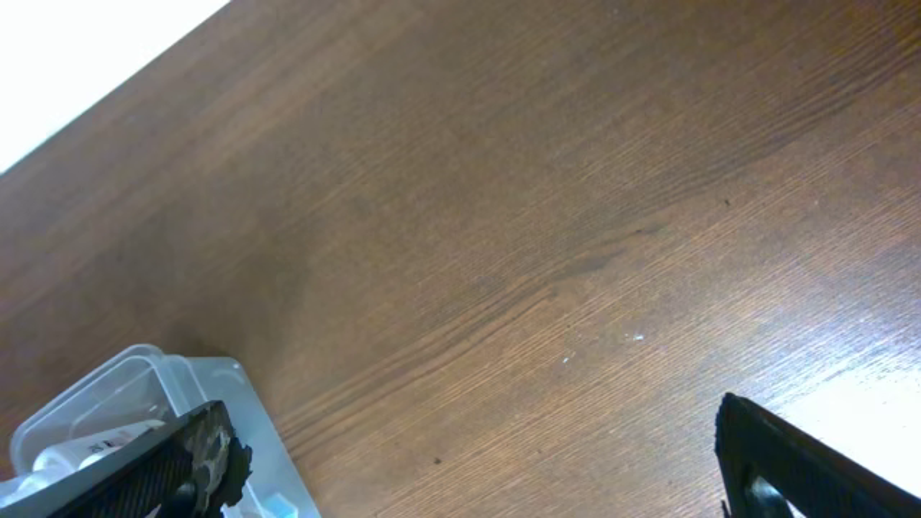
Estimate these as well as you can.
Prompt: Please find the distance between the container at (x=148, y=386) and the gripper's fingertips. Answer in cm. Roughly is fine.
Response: 34 centimetres, roughly.

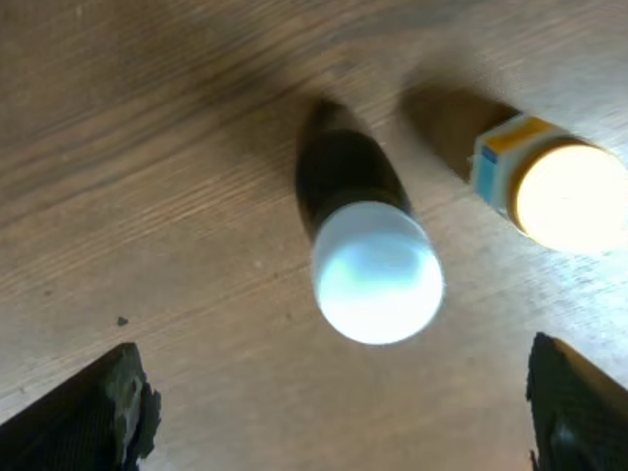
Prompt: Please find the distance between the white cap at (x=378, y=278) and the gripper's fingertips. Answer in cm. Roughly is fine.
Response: 3 centimetres, roughly.

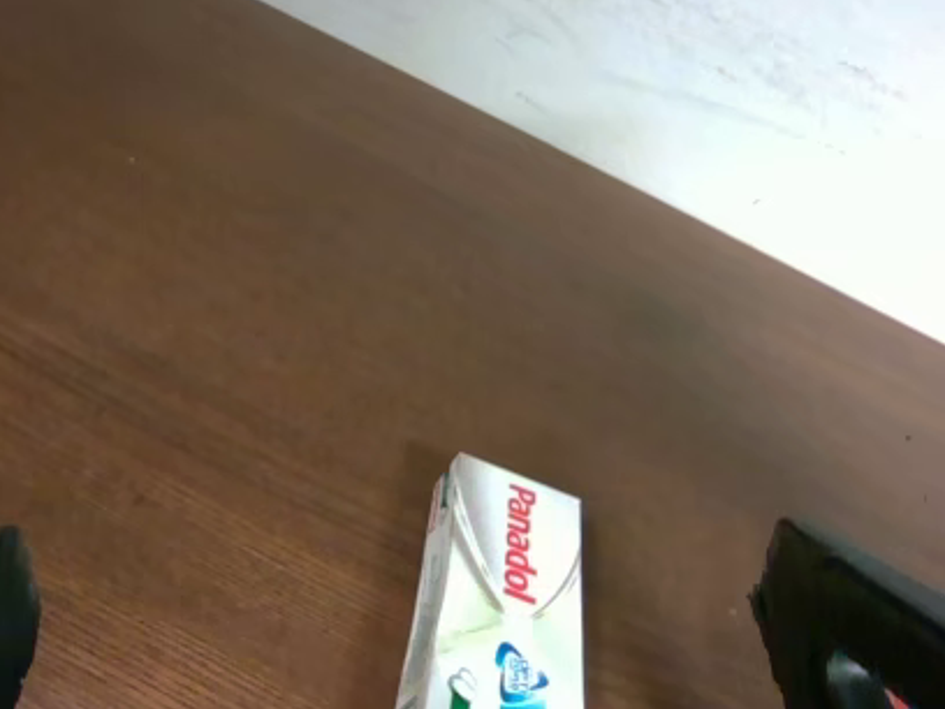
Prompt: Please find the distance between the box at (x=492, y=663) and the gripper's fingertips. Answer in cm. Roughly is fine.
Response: 15 centimetres, roughly.

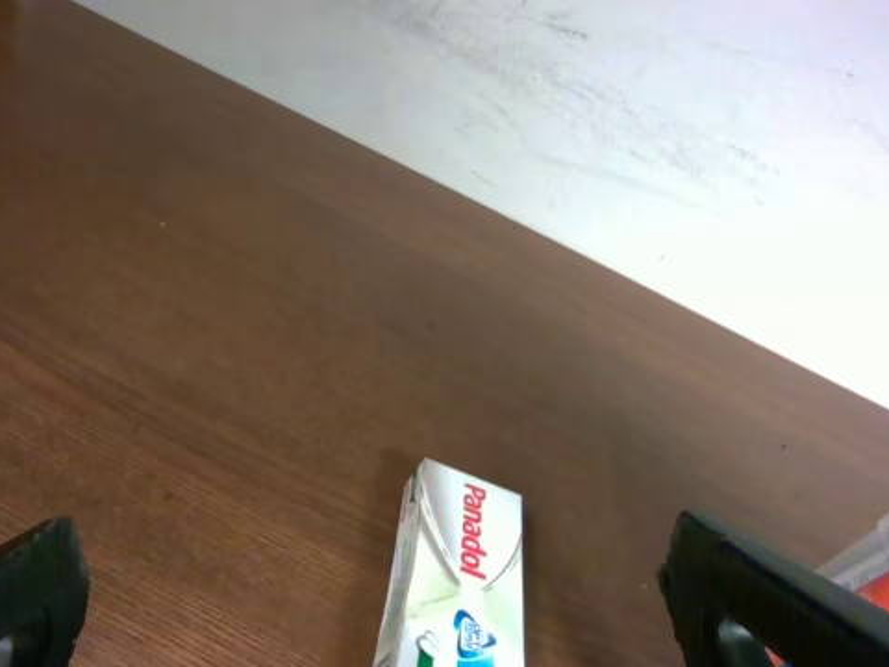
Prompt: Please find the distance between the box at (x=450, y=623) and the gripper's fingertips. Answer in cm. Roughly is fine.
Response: 15 centimetres, roughly.

